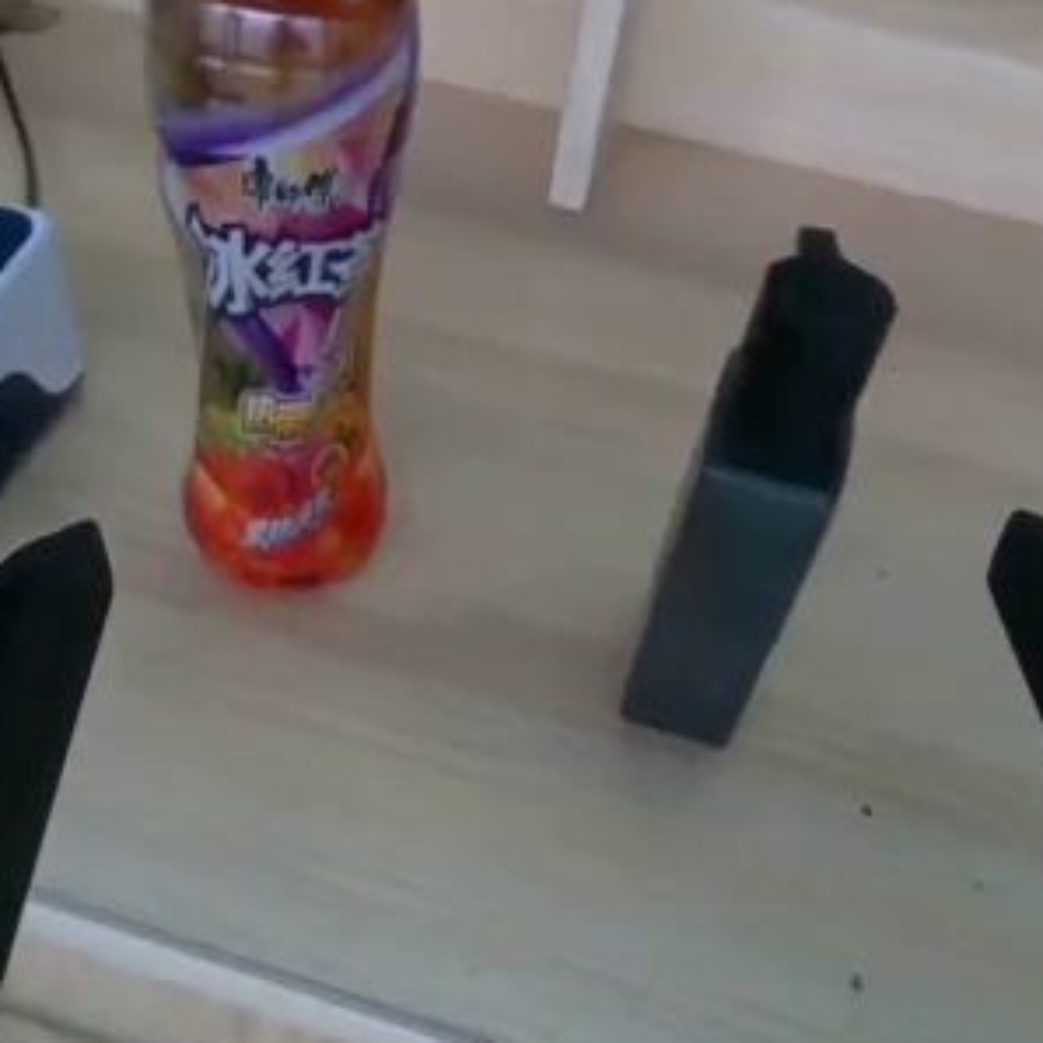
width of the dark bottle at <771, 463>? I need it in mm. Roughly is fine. Maybe 32mm.
